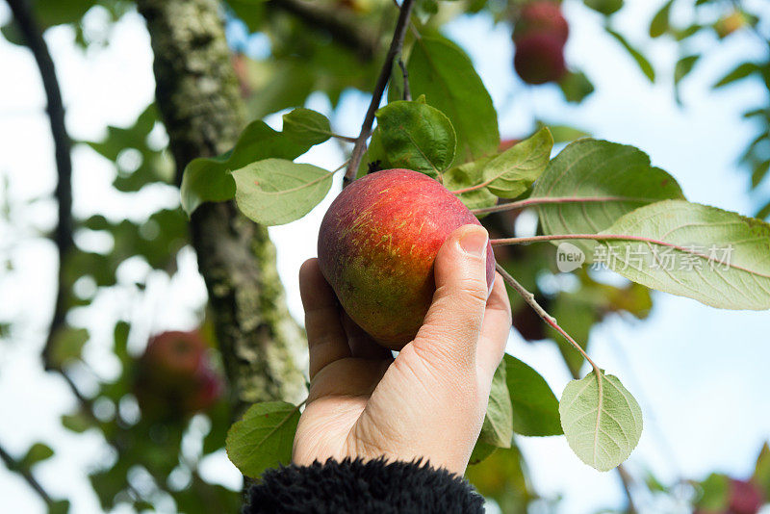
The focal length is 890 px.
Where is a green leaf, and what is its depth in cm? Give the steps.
Pixel: (598, 189)
Edges: (538, 206), (661, 169)
Apparent size = √((661 - 538)² + (206 - 169)²) = 128 px
Real size ≈ 5.7 cm
Depth = focal length · real size / apparent size = 890 · 5.7 / 128 = 39.6 cm
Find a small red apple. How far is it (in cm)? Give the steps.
Pixel: (390, 250)
Edges: (371, 335), (407, 169)
Apparent size = √((407 - 371)² + (335 - 169)²) = 170 px
Real size ≈ 6.2 cm
Depth = focal length · real size / apparent size = 890 · 6.2 / 170 = 32.5 cm
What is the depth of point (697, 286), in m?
0.351
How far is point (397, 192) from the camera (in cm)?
32.7
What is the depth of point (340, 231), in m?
0.331
